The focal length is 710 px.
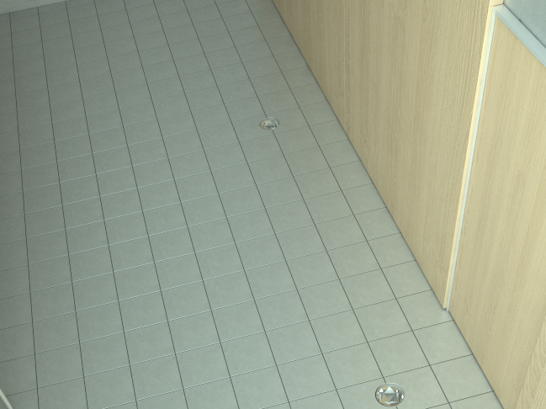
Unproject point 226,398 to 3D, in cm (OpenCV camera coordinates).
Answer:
(-31, 124, 455)

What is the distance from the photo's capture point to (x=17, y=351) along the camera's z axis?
198 inches

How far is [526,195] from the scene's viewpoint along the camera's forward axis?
3.67m

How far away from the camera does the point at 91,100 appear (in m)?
7.54

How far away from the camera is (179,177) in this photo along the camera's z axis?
6.46 m

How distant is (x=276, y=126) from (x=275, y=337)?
2.53 m

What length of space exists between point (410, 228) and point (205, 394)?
6.45ft

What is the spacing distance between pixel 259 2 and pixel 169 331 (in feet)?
15.7

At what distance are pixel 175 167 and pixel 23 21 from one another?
350cm

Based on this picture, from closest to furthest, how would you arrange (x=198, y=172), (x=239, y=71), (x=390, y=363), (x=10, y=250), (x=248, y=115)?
(x=390, y=363), (x=10, y=250), (x=198, y=172), (x=248, y=115), (x=239, y=71)

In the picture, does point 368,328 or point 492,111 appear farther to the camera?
point 368,328

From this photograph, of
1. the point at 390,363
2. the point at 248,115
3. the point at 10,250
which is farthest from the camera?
the point at 248,115

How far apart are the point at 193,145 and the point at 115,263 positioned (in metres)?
1.57

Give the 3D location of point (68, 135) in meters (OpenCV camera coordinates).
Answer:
(-1.90, -0.60, 7.10)

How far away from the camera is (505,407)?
4.26 m

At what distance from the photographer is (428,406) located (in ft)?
14.3

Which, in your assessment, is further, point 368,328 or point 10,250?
point 10,250

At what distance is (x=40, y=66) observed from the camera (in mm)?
8145

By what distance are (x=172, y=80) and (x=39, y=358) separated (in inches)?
140

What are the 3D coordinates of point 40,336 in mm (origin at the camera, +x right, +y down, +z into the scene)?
(-1684, 927, 5136)

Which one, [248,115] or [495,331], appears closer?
[495,331]

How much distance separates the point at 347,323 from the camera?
497 centimetres

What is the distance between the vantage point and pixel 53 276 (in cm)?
562
